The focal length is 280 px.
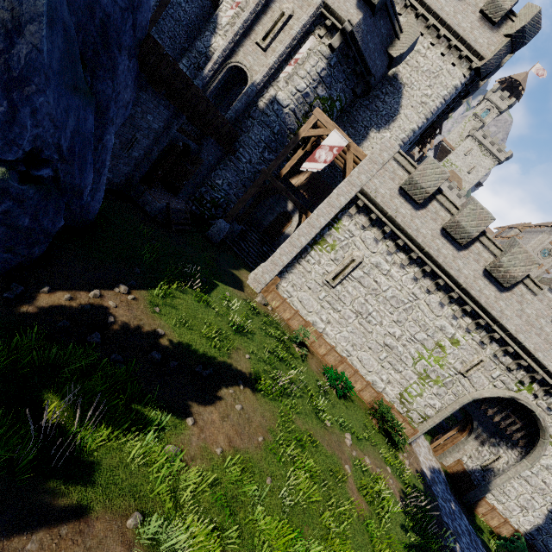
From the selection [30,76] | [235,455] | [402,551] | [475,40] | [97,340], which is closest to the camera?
[30,76]

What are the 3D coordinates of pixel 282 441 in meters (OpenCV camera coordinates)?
(0.20, 4.99, 8.34)

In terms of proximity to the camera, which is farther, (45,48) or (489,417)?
(489,417)

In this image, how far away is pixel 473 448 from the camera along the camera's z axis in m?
18.5

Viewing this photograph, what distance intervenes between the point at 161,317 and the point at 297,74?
16.5 metres

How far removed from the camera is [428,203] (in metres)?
14.1

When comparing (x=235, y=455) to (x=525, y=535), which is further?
(x=525, y=535)

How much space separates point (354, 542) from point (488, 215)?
1425 cm

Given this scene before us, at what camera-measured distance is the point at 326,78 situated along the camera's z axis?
17000mm

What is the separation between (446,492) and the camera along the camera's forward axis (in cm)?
1544

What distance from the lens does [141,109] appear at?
34.7ft

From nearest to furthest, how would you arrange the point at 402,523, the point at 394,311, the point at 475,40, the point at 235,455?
1. the point at 235,455
2. the point at 402,523
3. the point at 394,311
4. the point at 475,40

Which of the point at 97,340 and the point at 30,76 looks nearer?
the point at 30,76

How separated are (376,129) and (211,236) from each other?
46.4ft

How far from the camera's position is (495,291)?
46.5ft

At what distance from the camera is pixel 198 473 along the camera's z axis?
5.54 m

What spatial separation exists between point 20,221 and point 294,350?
11.9 metres

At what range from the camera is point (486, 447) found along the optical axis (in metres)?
18.0

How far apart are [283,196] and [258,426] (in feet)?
56.4

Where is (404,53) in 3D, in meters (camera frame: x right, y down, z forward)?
(7.90, -13.60, 16.91)

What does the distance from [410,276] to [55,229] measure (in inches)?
608

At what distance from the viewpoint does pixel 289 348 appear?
46.6ft

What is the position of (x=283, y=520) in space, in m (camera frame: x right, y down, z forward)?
(0.16, 5.35, 6.04)
